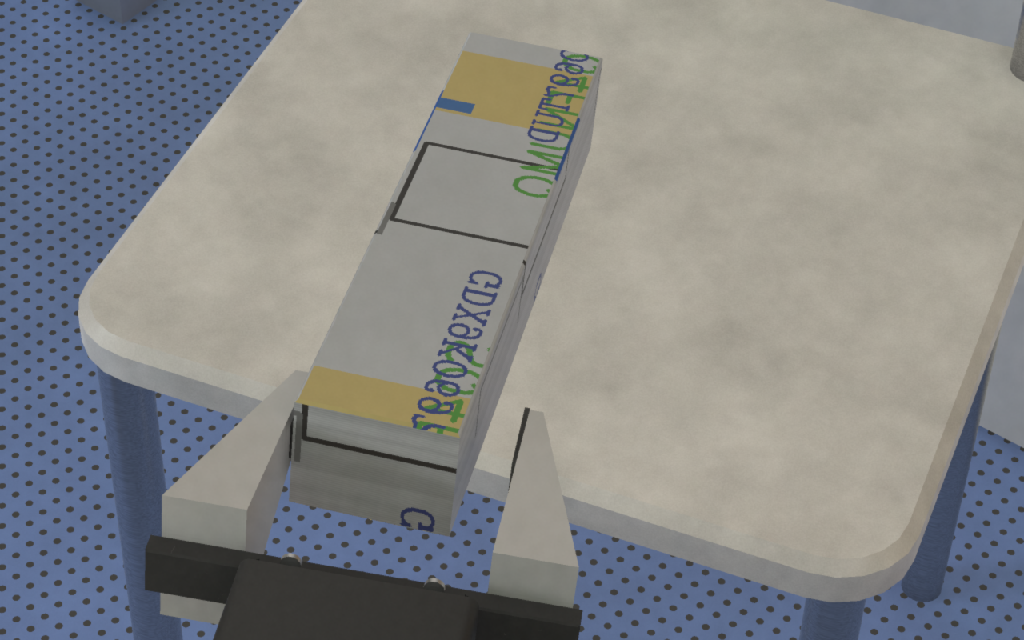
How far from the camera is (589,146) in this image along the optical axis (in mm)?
775

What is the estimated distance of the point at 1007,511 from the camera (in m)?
1.775

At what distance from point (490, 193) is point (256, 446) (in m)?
0.126

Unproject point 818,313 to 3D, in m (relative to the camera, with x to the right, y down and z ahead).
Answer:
(0.155, -0.003, 1.255)

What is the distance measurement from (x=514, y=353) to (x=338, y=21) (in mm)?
757

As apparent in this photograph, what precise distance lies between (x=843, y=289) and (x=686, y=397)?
11.6cm

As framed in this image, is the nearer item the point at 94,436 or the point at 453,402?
the point at 453,402

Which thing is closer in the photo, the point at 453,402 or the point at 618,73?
the point at 453,402

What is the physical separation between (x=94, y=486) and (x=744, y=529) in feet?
2.438

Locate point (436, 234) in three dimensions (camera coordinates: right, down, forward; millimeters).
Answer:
(-21, -24, 676)

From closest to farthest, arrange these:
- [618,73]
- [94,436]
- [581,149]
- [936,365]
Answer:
[581,149] → [936,365] → [618,73] → [94,436]

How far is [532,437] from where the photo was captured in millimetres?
624

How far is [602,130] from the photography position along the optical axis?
1353 millimetres

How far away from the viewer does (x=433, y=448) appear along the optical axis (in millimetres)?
612

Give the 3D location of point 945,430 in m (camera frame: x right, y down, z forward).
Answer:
(0.210, 0.053, 1.200)

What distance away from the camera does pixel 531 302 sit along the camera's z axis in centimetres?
70.4

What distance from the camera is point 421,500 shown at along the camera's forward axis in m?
0.623

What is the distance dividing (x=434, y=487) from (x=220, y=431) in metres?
1.209

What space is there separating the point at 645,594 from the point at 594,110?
0.980 metres

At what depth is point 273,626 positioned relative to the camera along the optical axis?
1.818 ft

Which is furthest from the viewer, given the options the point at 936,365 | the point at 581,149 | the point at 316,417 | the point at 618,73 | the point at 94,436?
the point at 94,436

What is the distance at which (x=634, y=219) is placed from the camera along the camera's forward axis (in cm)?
130.2
